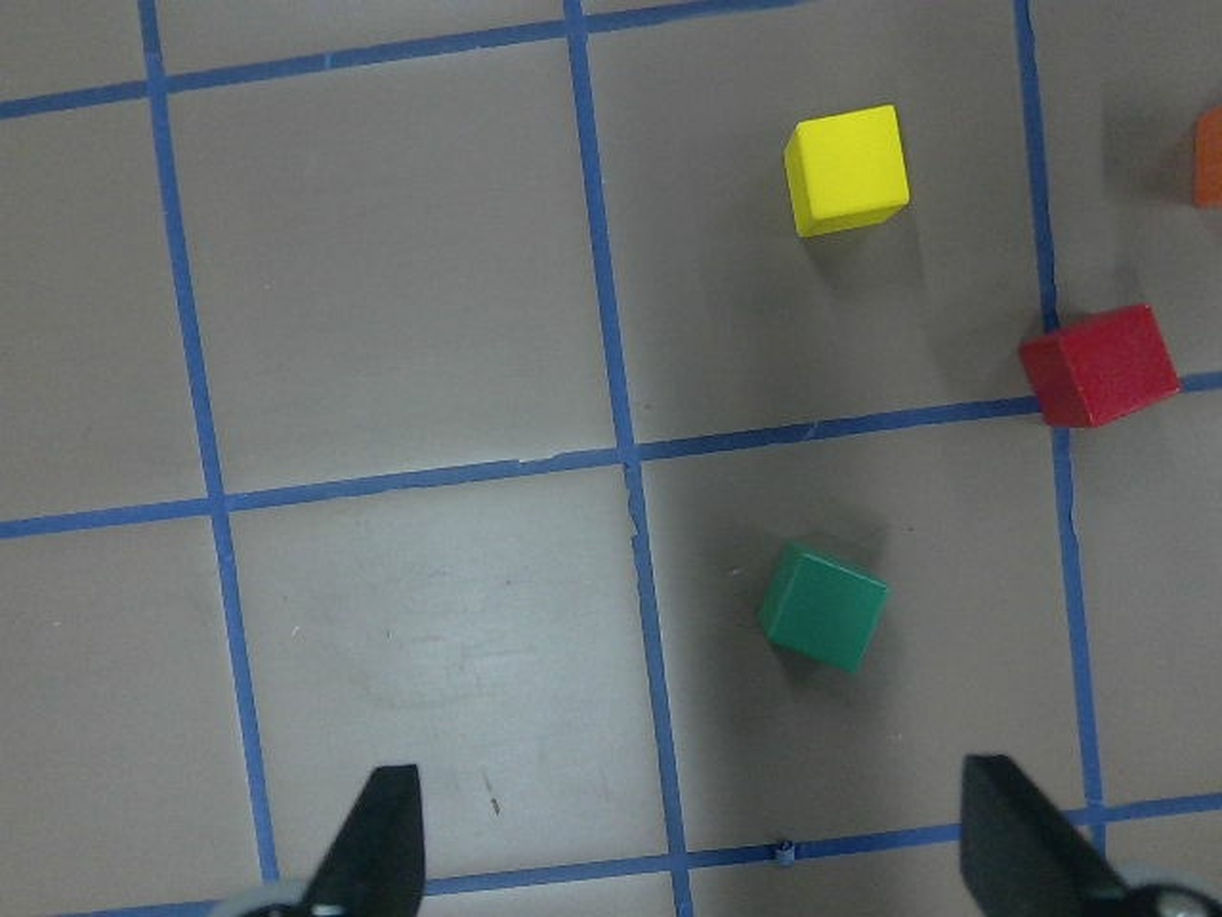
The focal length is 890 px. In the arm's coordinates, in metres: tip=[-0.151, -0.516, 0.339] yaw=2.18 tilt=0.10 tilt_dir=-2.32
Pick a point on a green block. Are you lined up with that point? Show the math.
Green block: pixel (821, 612)
Where the gripper would land: (657, 555)
Error right in the image ≈ 0.082 m
Error up in the image ≈ -0.023 m
Image right, in the arm's axes = (cos(yaw), sin(yaw)) = (cos(2.18), sin(2.18)) = (-0.572, 0.820)
Image up, in the arm's axes = (-sin(yaw), cos(yaw)) = (-0.820, -0.572)
Move = error right * image right + error up * image up = 0.082 * (-0.572, 0.820) + (-0.023) * (-0.820, -0.572) = (-0.028, 0.080) m
Goal = tip + move = (-0.151, -0.516) + (-0.028, 0.080) = (-0.179, -0.436) m
Distance to move = sqrt((-0.028)^2 + 0.080^2) = 0.085 m
Lined up (within 0.02 m)? 0.085 >= 0.02, so no
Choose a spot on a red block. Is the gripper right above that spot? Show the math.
Red block: pixel (1096, 371)
Where the gripper would land: (657, 555)
Error right in the image ≈ 0.221 m
Error up in the image ≈ 0.096 m
Image right, in the arm's axes = (cos(yaw), sin(yaw)) = (cos(2.18), sin(2.18)) = (-0.572, 0.820)
Image up, in the arm's axes = (-sin(yaw), cos(yaw)) = (-0.820, -0.572)
Move = error right * image right + error up * image up = 0.221 * (-0.572, 0.820) + 0.096 * (-0.820, -0.572) = (-0.205, 0.126) m
Goal = tip + move = (-0.151, -0.516) + (-0.205, 0.126) = (-0.356, -0.390) m
Distance to move = sqrt((-0.205)^2 + 0.126^2) = 0.241 m
Lined up (within 0.02 m)? 0.241 >= 0.02, so no
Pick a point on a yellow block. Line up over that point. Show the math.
Yellow block: pixel (846, 170)
Where the gripper would land: (657, 555)
Error right in the image ≈ 0.097 m
Error up in the image ≈ 0.198 m
Image right, in the arm's axes = (cos(yaw), sin(yaw)) = (cos(2.18), sin(2.18)) = (-0.572, 0.820)
Image up, in the arm's axes = (-sin(yaw), cos(yaw)) = (-0.820, -0.572)
Move = error right * image right + error up * image up = 0.097 * (-0.572, 0.820) + 0.198 * (-0.820, -0.572) = (-0.218, -0.034) m
Goal = tip + move = (-0.151, -0.516) + (-0.218, -0.034) = (-0.369, -0.550) m
Distance to move = sqrt((-0.218)^2 + (-0.034)^2) = 0.221 m
Lined up already (within 0.02 m)? 0.221 >= 0.02, so no
